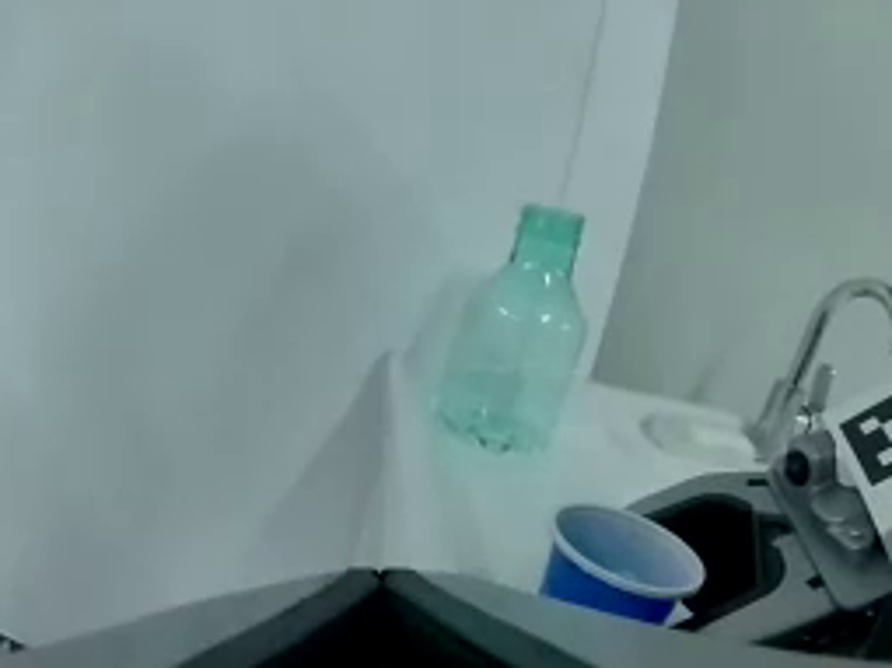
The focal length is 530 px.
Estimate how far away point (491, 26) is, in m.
0.583
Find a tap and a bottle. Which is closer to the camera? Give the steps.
Tap: at (799, 396), depth ≈ 57.3 cm
Bottle: at (519, 340), depth ≈ 49.1 cm
Compare the depths: 49.1 < 57.3
Closer: bottle
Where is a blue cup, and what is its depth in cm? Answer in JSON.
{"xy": [610, 550], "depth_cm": 23.4}
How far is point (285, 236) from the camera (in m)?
0.640
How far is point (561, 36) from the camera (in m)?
0.580
